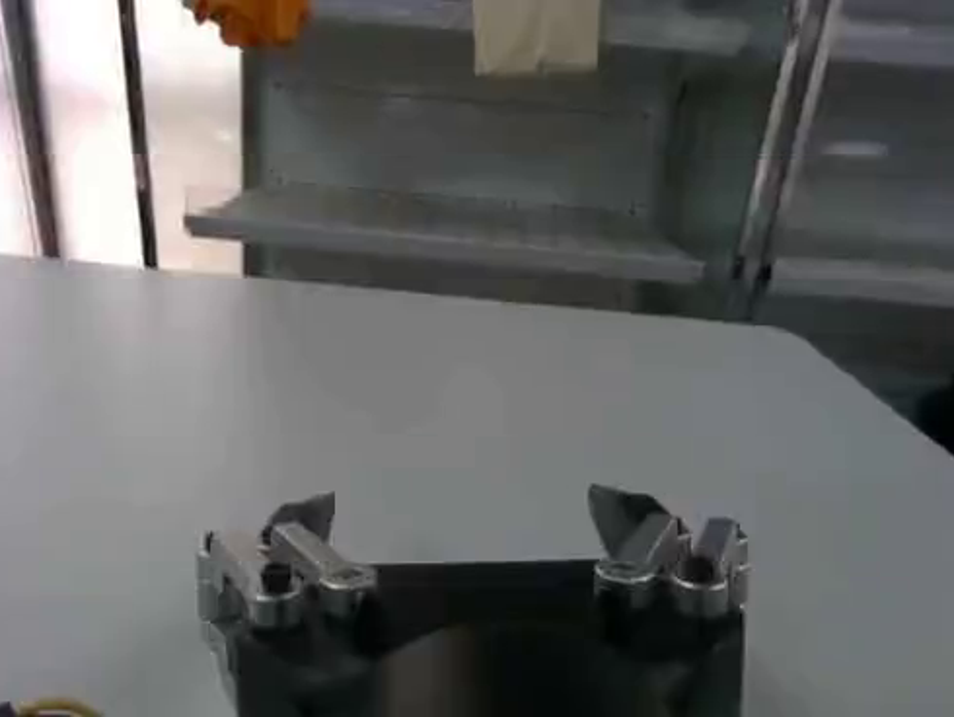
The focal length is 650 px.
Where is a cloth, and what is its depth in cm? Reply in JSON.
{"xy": [536, 36], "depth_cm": 98.4}
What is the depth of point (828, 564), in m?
0.27
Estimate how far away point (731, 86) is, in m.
1.24
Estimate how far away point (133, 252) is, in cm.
181.8
